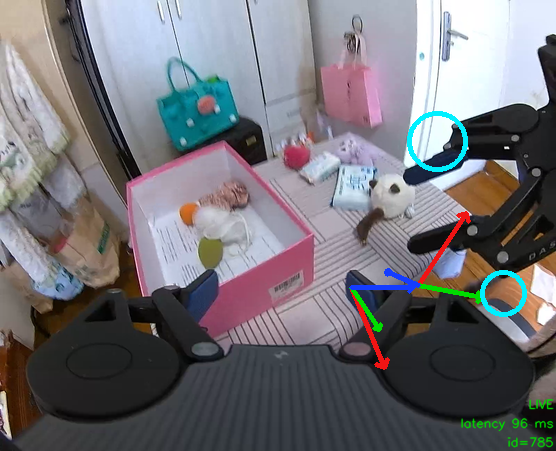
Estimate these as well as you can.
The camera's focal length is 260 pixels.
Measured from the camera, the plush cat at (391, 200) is 40.1 cm away.
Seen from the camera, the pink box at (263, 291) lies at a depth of 29.9 cm.
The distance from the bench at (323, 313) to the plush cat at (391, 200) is 21.3 cm.
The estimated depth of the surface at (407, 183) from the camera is 20.1 cm.
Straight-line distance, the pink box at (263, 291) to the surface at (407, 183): 20.0 cm.
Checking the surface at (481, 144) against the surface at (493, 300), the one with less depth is the surface at (481, 144).
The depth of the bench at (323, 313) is 32.8 cm.
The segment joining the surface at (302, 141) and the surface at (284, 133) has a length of 12.2 cm.
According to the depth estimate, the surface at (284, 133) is 142.7 cm from the camera.
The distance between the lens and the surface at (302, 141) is 147.3 cm.
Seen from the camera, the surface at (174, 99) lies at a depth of 89.9 cm.
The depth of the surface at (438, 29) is 65.0 cm.
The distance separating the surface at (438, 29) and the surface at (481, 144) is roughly 93.6 cm.
